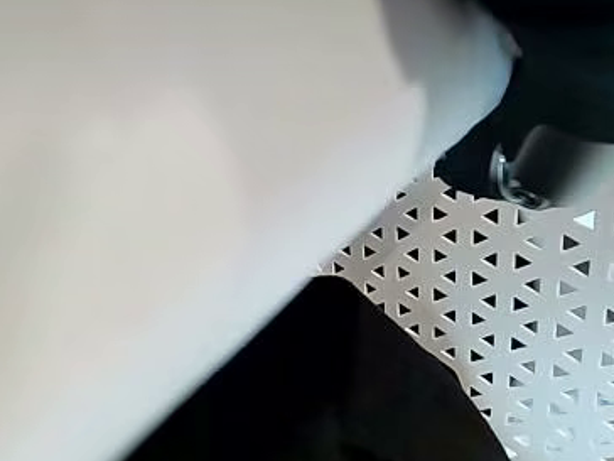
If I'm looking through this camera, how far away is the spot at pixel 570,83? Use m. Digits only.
0.076
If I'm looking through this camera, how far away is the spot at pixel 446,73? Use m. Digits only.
0.071
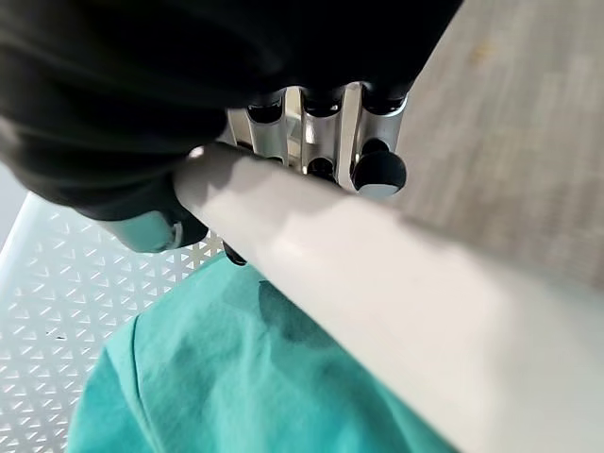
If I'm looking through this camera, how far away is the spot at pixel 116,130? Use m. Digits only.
0.051
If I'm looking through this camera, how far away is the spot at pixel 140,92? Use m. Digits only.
0.048
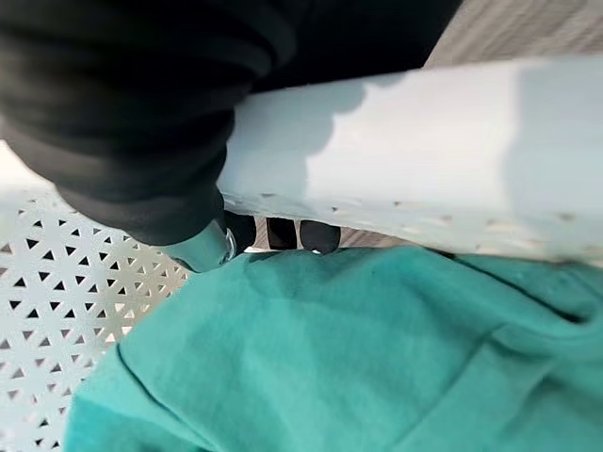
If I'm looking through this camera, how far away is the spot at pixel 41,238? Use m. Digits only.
0.148
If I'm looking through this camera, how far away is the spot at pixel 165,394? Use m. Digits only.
0.105
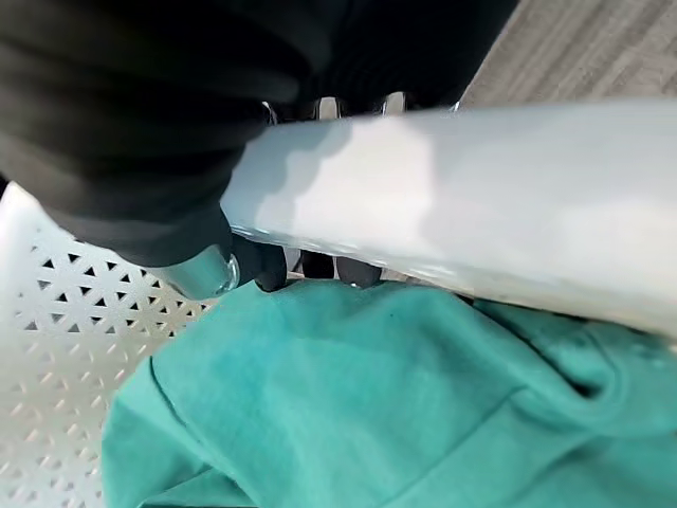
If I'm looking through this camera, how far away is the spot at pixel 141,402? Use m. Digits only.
0.127
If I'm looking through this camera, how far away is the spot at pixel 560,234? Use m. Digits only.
0.056
